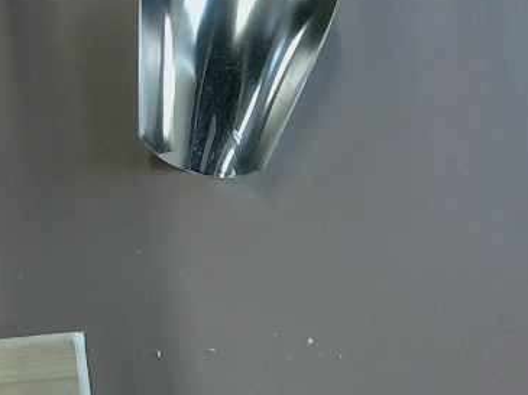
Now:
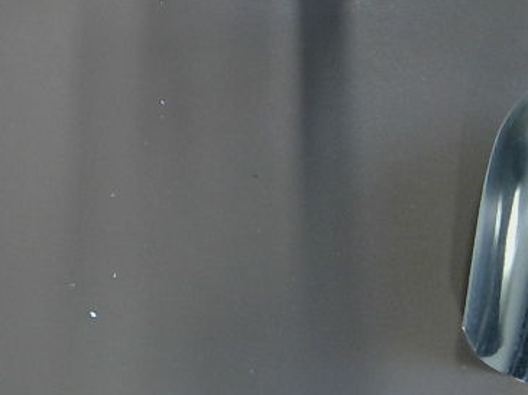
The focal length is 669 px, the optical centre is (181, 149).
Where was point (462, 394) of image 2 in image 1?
[158, 194]
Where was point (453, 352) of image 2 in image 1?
[147, 161]
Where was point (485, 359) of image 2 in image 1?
[163, 157]
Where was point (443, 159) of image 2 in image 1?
out of view
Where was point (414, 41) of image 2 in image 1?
out of view
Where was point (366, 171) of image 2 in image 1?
[64, 16]
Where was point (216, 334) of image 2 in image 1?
out of view
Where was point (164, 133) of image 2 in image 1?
out of view
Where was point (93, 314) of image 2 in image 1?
out of view
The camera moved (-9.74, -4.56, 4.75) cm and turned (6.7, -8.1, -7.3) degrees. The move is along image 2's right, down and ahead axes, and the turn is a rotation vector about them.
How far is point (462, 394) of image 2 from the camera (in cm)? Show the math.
Match in image 1: (158, 194)
Lens distortion: small
Corrected for the turn = (158, 194) rotated by (-6.7, 8.1, 7.3) degrees = (242, 277)
Shift in x = 242 - 462 = -220 px
Pixels from centre = 242 - 181 = 61 px
Depth = (focal length · move right - pixels from centre · move ahead) / shift = (669 · (-9.74) - 61 · 4.75) / (-220) = (-6516.06 - 289.75) / (-220) = -6805.81 / (-220) = 30.9 cm
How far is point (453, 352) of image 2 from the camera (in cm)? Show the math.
Match in image 1: (147, 161)
Lens distortion: small
Corrected for the turn = (147, 161) rotated by (-6.7, 8.1, 7.3) degrees = (235, 241)
Shift in x = 235 - 453 = -218 px
Pixels from centre = 235 - 181 = 54 px
Depth = (focal length · move right - pixels from centre · move ahead) / shift = (669 · (-9.74) - 54 · 4.75) / (-218) = (-6516.06 - 256.5) / (-218) = -6772.56 / (-218) = 31.1 cm
